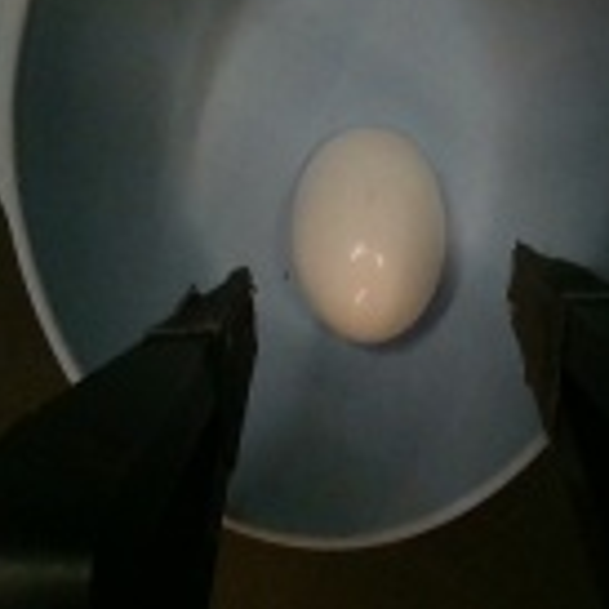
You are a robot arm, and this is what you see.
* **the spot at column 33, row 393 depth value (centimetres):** 20.5
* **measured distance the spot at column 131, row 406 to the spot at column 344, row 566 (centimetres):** 12.5
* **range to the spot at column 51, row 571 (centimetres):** 7.4
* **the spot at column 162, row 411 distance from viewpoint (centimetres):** 9.5
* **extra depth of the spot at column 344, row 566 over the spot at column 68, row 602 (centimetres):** 13.3
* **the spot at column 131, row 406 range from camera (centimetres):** 9.6
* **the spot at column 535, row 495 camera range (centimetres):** 19.3
